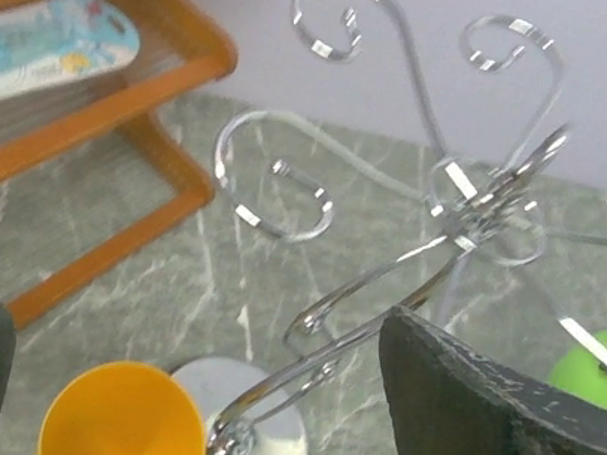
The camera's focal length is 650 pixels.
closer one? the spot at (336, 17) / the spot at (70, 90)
That would be the spot at (70, 90).
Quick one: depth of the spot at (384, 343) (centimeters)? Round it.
I'd estimate 15 cm.
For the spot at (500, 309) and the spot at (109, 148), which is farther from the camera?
It would be the spot at (500, 309).
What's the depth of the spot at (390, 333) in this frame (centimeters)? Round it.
Estimated at 14 cm.
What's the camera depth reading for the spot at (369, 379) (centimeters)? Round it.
Roughly 61 cm.
